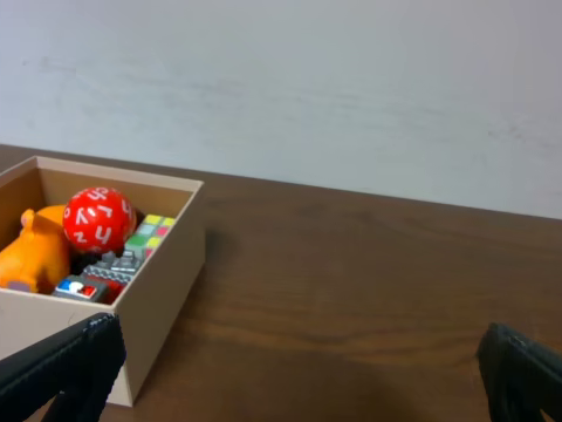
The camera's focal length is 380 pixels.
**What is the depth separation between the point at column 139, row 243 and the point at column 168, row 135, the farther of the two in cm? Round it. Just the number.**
26

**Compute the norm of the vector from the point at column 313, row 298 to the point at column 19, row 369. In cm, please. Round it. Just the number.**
35

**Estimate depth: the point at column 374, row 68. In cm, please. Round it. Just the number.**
54

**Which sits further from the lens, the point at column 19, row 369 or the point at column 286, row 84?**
point at column 286, row 84

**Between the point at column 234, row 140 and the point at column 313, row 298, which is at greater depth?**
point at column 234, row 140

